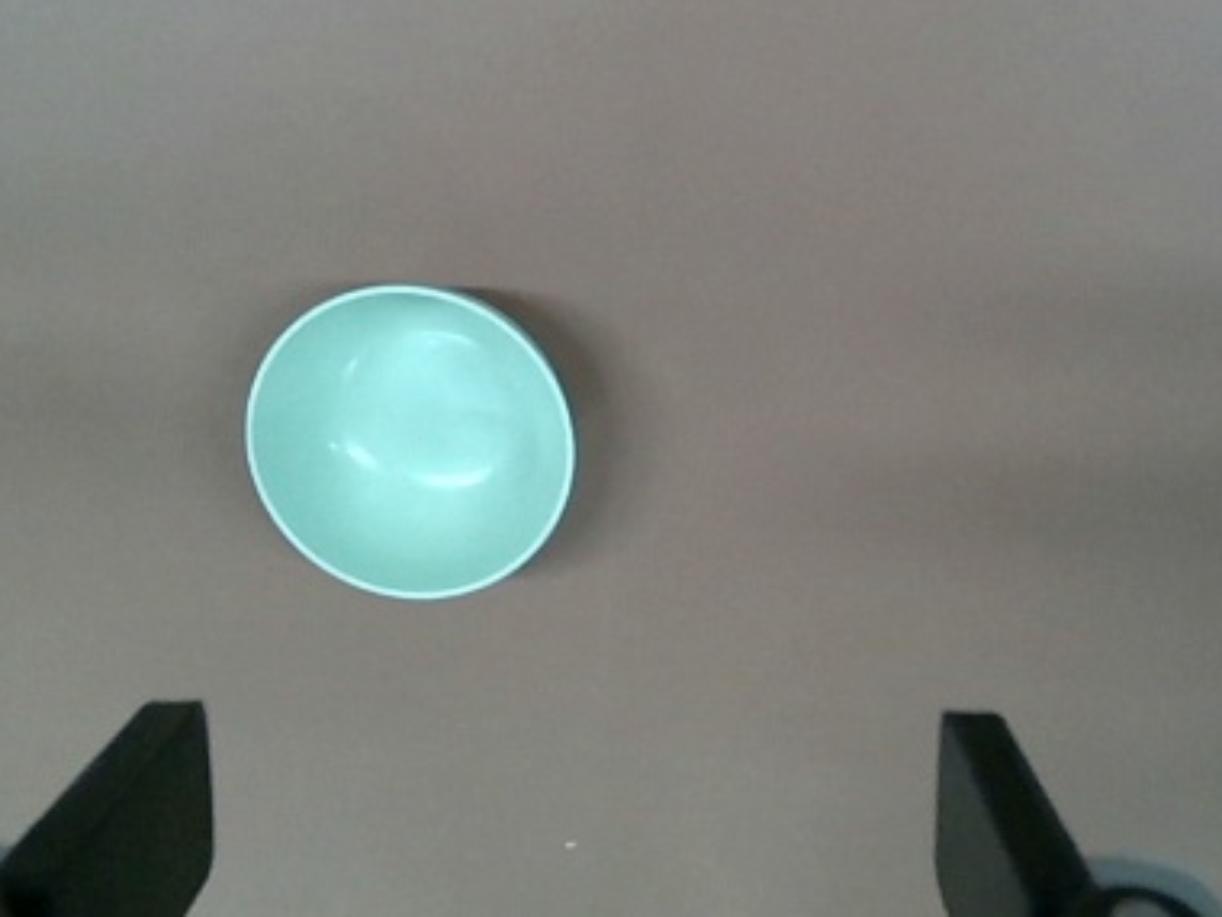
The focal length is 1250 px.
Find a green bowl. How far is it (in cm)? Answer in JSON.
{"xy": [406, 416], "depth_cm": 55.6}
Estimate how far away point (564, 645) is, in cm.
58.1
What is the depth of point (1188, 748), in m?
0.573
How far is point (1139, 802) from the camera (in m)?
0.581
